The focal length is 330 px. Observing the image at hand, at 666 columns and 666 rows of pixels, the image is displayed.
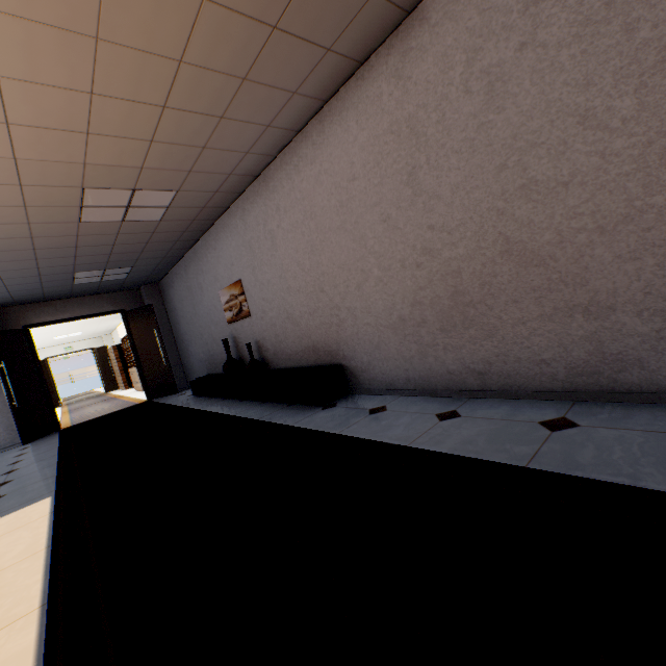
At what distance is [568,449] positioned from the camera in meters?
1.74

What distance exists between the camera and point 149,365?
886 centimetres

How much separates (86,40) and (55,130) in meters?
1.00

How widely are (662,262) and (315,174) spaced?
9.83 feet

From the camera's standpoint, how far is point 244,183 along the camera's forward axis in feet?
14.8

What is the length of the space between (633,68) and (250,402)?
5082 mm

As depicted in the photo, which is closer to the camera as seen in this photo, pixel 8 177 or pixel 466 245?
pixel 466 245

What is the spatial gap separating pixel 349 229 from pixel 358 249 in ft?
0.77

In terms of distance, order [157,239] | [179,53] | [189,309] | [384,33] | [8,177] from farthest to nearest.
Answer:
[189,309]
[157,239]
[8,177]
[384,33]
[179,53]

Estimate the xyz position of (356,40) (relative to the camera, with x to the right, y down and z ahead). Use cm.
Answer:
(18, -228, 259)

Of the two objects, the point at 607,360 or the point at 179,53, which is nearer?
the point at 607,360

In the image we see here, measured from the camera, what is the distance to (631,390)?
2.04 metres

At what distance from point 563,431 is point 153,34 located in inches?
138

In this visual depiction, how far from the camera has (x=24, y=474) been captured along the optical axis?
4.39m

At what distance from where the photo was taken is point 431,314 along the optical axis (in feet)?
9.71

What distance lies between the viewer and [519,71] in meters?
2.08

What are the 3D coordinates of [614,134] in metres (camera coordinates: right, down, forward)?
(1.55, -1.09, 1.83)

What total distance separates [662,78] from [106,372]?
2134 cm

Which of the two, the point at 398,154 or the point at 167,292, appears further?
the point at 167,292

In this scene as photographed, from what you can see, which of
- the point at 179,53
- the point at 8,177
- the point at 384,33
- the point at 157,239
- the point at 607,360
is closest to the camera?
the point at 607,360

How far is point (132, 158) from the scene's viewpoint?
333 cm

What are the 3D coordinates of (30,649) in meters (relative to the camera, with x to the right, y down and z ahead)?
(-1.22, 1.28, 1.35)

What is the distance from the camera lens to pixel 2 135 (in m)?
2.61
